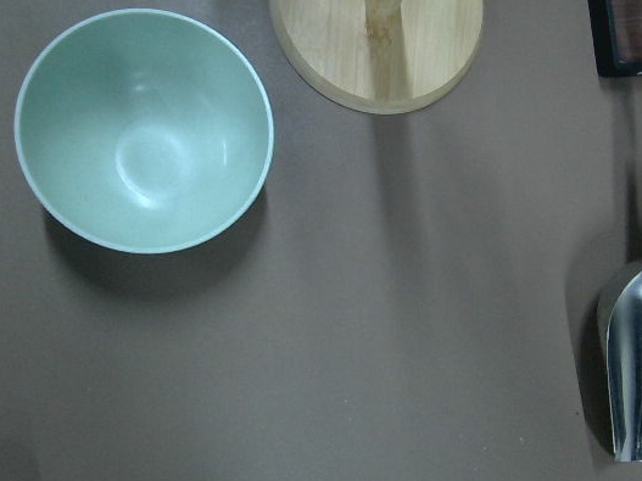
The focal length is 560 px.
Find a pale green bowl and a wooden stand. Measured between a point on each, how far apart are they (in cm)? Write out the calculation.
Pale green bowl: pixel (145, 122), depth ≈ 34.6 cm
Wooden stand: pixel (378, 49), depth ≈ 37.4 cm
Gap across the image ≈ 15.6 cm
Depth gap = 37.4 - 34.6 = 2.8 cm
Distance = √(gap across the image² + depth gap²) = √(15.6² + 2.8²) = 15.8 cm
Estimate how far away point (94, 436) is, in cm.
33.9
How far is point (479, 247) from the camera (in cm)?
38.8
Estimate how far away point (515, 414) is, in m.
0.385
